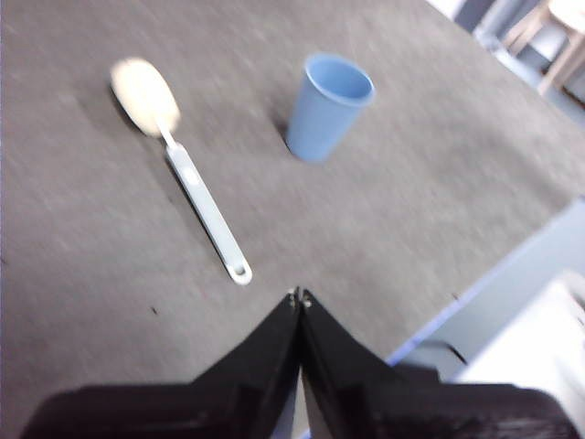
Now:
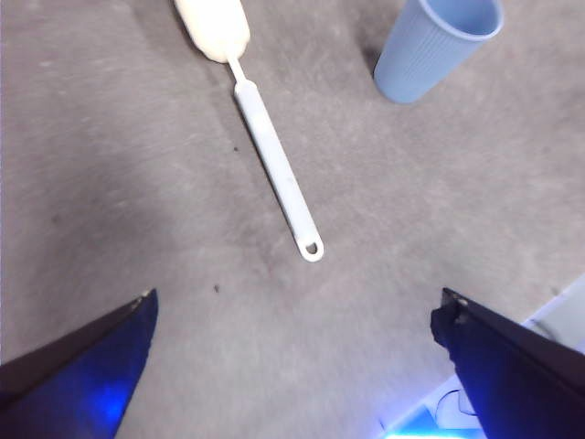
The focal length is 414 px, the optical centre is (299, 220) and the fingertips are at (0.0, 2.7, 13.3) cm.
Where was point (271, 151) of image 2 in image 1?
[200, 198]
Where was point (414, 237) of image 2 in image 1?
[331, 260]
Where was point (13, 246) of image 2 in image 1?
out of view
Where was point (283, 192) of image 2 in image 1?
[213, 229]
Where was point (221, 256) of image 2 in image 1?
[158, 284]
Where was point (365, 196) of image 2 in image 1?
[285, 231]
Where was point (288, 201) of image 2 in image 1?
[218, 236]
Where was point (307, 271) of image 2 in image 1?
[238, 291]
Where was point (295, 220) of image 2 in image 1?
[224, 251]
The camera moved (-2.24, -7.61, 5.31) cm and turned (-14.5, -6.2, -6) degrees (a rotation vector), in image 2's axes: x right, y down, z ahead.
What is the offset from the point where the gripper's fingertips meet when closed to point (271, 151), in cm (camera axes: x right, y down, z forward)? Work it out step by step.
Same point in image 1: (200, 198)
Lens distortion: small
Without the rotation = (200, 198) rotated by (14.5, 6.2, 6) degrees = (251, 82)
Shift in y = 82 - 151 = -69 px
Pixels from centre = 82 - 220 = -138 px
Depth = (focal length * move down - pixels from centre * move ahead) / shift = (414 * (-7.61) - (-138) * 5.31) / (-69) = (-3150.54 - (-732.78)) / (-69) = -2417.76 / (-69) = 35.0 cm
Right of the camera = (x - centre x) * depth / focal length = (271 - 299) * 35.0 / 414 = -2.4 cm
Down from the camera = (y - centre y) * depth / focal length = (151 - 220) * 35.0 / 414 = -5.8 cm
From the fingertips = (right, down, depth) - fingertips = (-2.4, -5.8, 35.0) - (0.0, 2.7, 13.3) = (-2.4, -8.5, 21.7) cm
If I closed now, would that point be between the fingertips? no
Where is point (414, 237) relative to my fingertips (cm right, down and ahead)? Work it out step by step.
Same point in image 1: (331, 260)
Lens distortion: small
Without the rotation = (331, 260) rotated by (14.5, 6.2, 6) degrees = (378, 160)
Shift in y = 160 - 237 = -77 px
Pixels from centre = 160 - 220 = -60 px
Depth = (focal length * move down - pixels from centre * move ahead) / shift = (414 * (-7.61) - (-60) * 5.31) / (-77) = (-3150.54 - (-318.6)) / (-77) = -2831.94 / (-77) = 36.8 cm
Right of the camera = (x - centre x) * depth / focal length = (414 - 299) * 36.8 / 414 = 10.2 cm
Down from the camera = (y - centre y) * depth / focal length = (237 - 220) * 36.8 / 414 = 1.5 cm
From the fingertips = (right, down, depth) - fingertips = (10.2, 1.5, 36.8) - (0.0, 2.7, 13.3) = (10.2, -1.2, 23.5) cm
If I closed now, would that point be between the fingertips? no
